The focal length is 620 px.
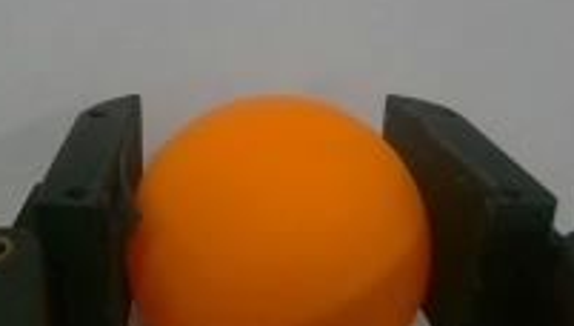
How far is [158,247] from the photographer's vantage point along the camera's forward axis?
7.2 centimetres

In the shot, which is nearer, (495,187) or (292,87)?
(495,187)

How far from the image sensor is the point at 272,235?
2.73 inches

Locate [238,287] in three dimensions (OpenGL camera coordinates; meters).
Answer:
(-0.006, -0.014, -0.069)

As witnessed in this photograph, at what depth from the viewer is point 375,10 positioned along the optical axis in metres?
0.143

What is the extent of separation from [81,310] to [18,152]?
0.164ft

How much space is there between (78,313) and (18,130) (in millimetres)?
53

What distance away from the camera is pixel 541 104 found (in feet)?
0.464

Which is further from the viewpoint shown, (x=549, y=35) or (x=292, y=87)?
(x=549, y=35)

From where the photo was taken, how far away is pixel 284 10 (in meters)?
0.138

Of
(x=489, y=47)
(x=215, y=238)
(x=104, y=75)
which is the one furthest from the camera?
(x=489, y=47)

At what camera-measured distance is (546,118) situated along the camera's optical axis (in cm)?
14.0

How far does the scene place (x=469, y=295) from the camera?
0.258 feet

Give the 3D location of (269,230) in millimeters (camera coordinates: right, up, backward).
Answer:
(-2, -7, -70)

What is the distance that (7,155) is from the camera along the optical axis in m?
0.109

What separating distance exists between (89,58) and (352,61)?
0.056 meters

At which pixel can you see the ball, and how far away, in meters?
[281, 250], 0.069 meters

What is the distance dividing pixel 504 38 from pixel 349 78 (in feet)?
0.130
